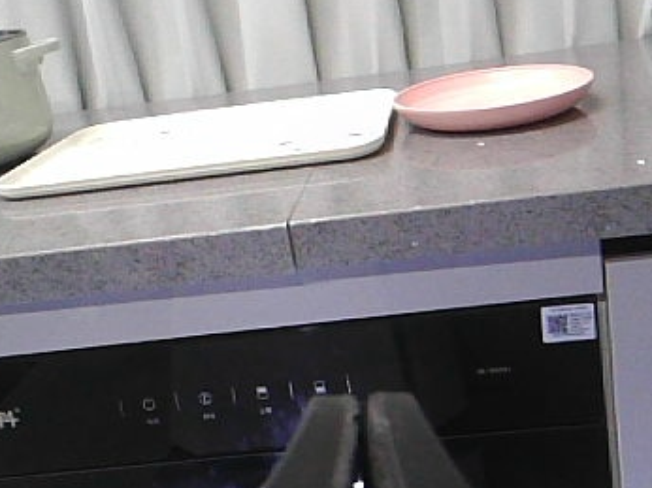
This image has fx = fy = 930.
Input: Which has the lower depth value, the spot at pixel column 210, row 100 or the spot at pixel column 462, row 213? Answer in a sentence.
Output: I'd say the spot at pixel column 462, row 213.
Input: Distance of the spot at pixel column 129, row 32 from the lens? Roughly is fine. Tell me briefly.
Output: Roughly 4 feet.
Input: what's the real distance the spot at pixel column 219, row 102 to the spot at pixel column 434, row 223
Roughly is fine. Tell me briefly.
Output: Approximately 2 feet.
